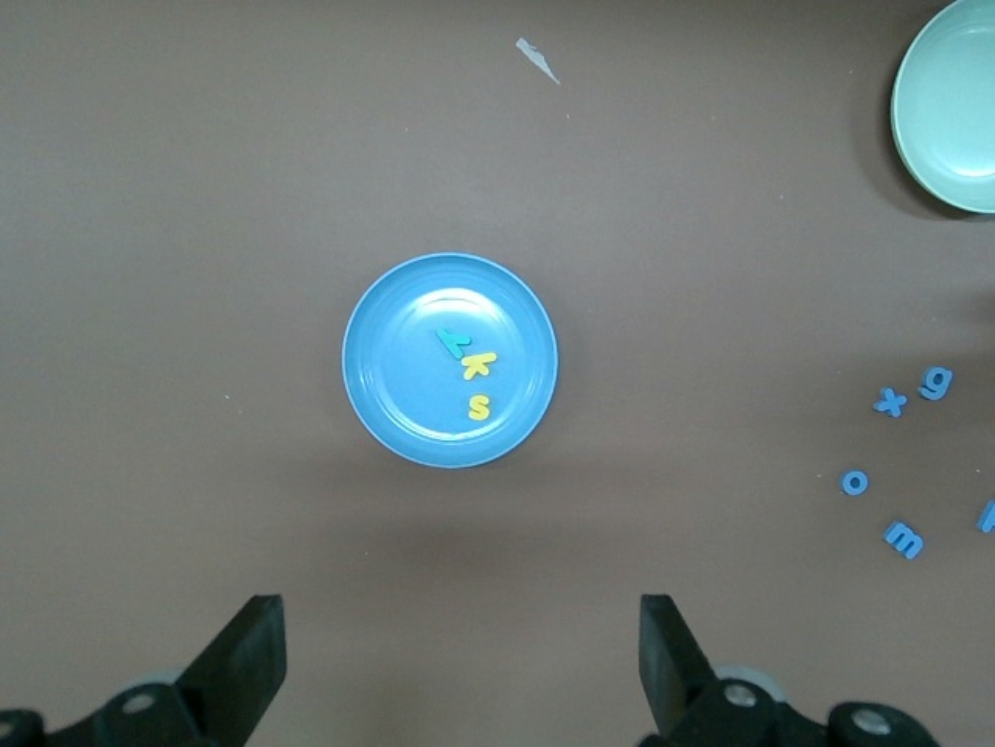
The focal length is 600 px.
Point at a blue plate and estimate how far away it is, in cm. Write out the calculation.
Pixel: (451, 358)
Edges: (342, 361), (557, 361)
Size in the image = 557 - 342 = 215 px
Physical size ≈ 19.7 cm
Distance = focal length × physical size / size in the image = 600 × 19.7 / 215 = 55.0 cm
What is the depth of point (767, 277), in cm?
57.9
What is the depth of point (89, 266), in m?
0.56
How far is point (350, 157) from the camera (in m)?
0.56
